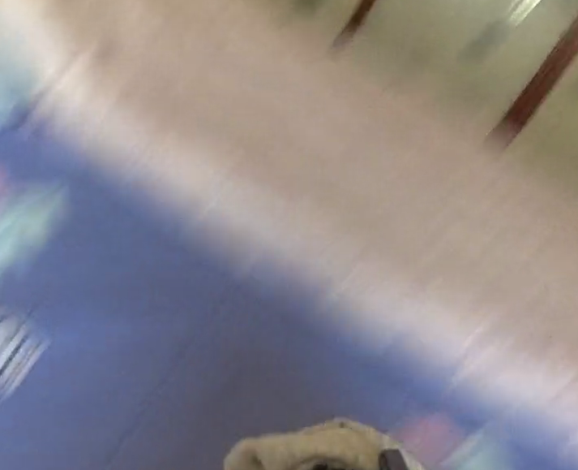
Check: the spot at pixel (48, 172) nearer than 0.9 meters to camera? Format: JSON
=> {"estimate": true}
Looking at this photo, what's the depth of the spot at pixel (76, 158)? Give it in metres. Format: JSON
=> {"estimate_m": 0.761}
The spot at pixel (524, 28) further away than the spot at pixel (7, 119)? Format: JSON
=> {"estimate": true}
